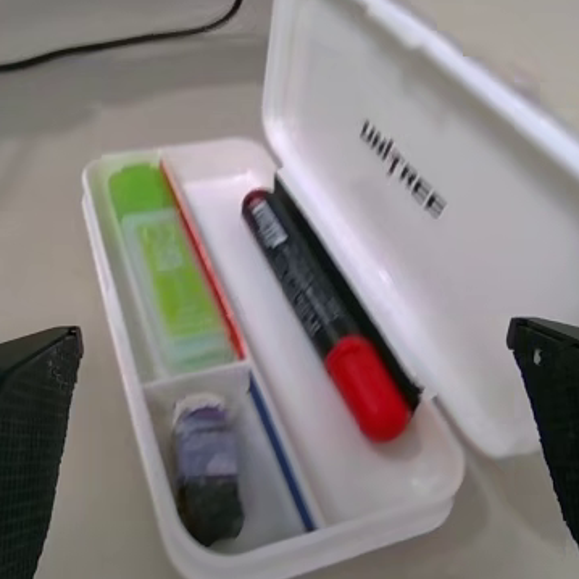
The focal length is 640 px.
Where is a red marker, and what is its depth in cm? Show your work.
Position in the image: (326, 304)
Opposite edges: (303, 326), (342, 304)
Size in pixels = √((342 - 303)² + (326 - 304)²) = 45 px
Physical size ≈ 1.5 cm
Distance from the camera = focal length · physical size / size in pixels = 640 · 1.5 / 45 = 21.3 cm
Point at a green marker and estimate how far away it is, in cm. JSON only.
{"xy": [165, 265], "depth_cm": 22.5}
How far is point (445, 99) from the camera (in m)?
0.161
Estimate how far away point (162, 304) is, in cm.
21.2
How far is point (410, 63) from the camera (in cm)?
17.3
